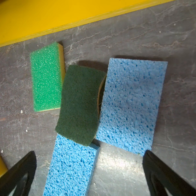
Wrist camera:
Out of the point at column 170, row 53 and the point at column 72, row 8, closest to the camera is the point at column 170, row 53.
Out of the point at column 51, row 76 and the point at column 31, row 101, closest to the camera is the point at column 51, row 76.
Out of the point at column 131, row 54 and the point at column 16, row 138, closest to the camera is the point at column 131, row 54.
The point at column 31, row 101 and the point at column 51, row 76 are 9 cm apart.
The Euclidean distance from the point at column 131, row 54 to the point at column 147, row 95 measures 7 cm.
The estimated depth of the point at column 147, row 95 from the camera is 15 cm.
